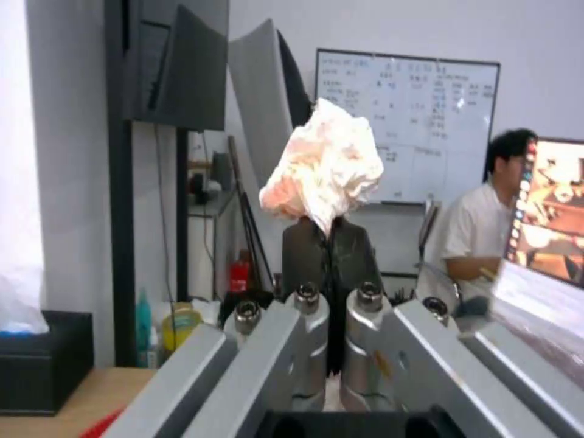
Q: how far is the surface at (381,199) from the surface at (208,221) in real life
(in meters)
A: 1.676 m
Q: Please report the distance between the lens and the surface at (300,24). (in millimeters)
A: 2618 mm
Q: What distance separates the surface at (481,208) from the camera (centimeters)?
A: 162.3 cm
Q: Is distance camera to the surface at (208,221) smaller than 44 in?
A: no
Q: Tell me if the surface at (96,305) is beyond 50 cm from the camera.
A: yes
